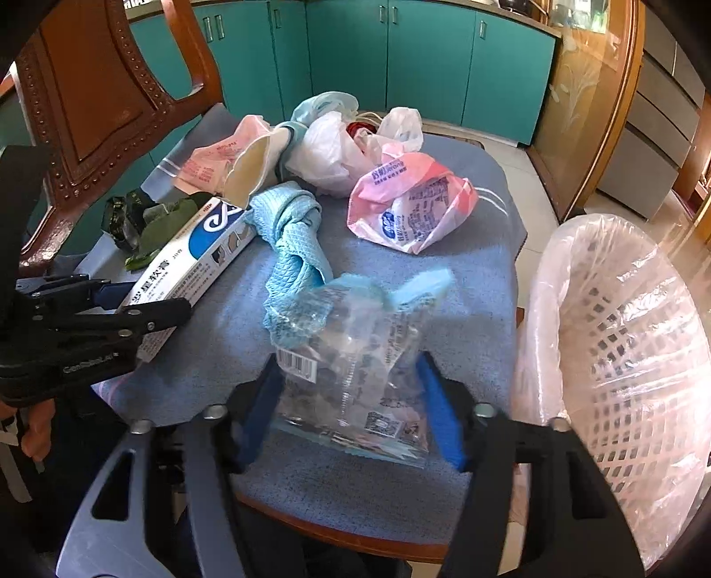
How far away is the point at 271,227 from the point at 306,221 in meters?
0.025

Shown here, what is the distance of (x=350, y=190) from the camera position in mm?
209

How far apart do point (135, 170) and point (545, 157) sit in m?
1.647

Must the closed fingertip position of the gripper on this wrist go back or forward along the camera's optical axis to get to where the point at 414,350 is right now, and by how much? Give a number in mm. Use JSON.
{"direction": "back", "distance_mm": 18}

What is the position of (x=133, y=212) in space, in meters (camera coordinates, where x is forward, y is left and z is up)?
(0.193, 0.210, 0.073)

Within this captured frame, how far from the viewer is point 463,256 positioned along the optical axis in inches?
7.24

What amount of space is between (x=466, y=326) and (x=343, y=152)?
14.4cm

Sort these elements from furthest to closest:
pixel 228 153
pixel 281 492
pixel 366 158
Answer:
pixel 228 153, pixel 366 158, pixel 281 492

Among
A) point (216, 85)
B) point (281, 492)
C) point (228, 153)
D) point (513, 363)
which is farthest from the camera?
point (216, 85)

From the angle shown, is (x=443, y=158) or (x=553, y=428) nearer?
(x=553, y=428)

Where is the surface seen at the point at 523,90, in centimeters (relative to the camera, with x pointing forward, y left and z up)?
(91.6, -88.4, 102.0)

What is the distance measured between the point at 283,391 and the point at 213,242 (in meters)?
0.120

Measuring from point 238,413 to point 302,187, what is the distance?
7.63 inches

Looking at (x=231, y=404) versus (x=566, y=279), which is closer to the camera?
(x=231, y=404)

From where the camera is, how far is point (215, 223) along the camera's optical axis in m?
0.184

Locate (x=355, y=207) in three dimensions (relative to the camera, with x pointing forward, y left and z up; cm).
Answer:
(19.0, -0.3, 5.8)

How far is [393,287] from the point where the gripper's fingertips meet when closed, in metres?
0.063

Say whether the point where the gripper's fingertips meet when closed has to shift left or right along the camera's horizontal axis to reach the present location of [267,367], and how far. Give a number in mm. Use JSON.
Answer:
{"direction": "left", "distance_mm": 35}

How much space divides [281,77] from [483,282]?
4.255 feet

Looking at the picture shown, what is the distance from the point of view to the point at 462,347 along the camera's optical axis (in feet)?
0.479

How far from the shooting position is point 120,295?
5.58 inches

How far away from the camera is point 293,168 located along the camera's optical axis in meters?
0.203

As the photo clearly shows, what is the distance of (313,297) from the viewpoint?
0.118 m

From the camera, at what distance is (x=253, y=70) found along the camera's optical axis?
0.760m

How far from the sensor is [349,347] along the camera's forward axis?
10.9 centimetres

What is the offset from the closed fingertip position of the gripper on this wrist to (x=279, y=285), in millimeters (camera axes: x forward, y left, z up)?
(40, 47, 38)

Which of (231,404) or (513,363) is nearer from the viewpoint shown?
(231,404)
